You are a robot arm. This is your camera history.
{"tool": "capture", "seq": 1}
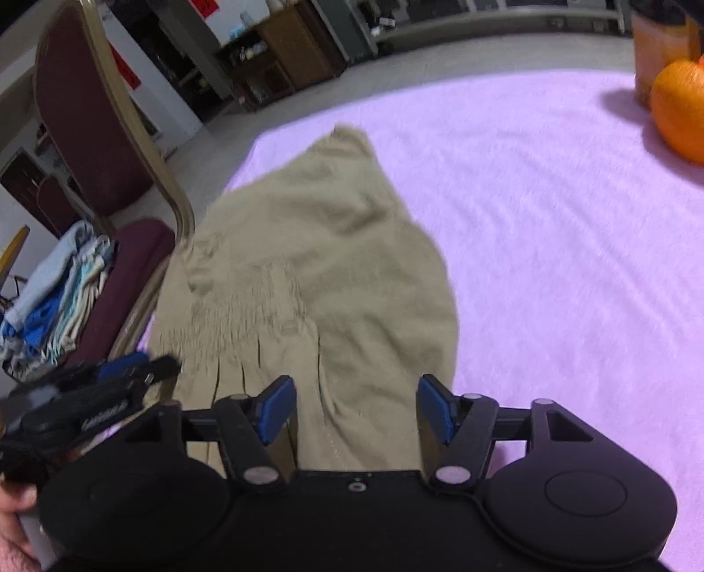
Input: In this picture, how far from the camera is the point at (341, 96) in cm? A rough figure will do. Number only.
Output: 180
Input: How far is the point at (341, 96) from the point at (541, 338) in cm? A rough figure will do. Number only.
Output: 212
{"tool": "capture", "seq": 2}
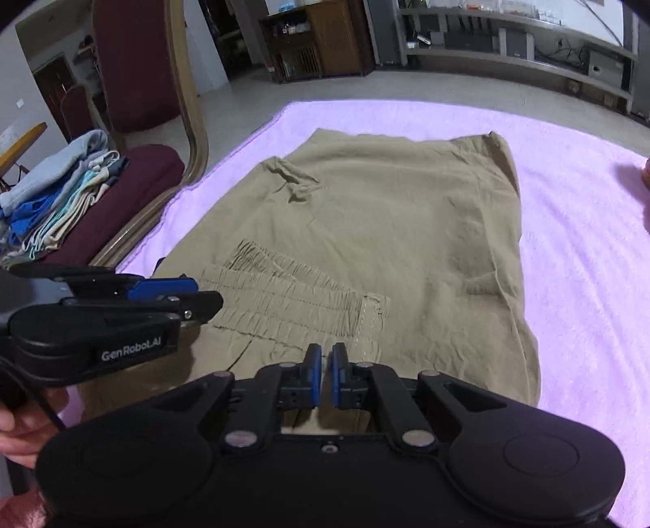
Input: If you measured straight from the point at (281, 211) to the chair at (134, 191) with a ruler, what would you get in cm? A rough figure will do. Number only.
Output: 24
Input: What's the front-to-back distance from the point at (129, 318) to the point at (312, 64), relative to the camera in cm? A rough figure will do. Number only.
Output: 171
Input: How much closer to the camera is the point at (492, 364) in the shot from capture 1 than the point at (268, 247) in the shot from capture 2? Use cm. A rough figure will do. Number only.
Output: 6
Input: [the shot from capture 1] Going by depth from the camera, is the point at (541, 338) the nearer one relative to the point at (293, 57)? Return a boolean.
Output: true
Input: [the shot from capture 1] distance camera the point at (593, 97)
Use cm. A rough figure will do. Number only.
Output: 28
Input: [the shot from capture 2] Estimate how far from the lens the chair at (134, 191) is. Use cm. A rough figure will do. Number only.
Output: 34
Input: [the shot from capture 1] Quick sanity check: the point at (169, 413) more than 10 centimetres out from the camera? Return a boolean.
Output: false
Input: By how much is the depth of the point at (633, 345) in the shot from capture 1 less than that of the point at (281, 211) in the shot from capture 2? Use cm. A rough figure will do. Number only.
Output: 13
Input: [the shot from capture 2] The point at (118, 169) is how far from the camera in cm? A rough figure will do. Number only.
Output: 35
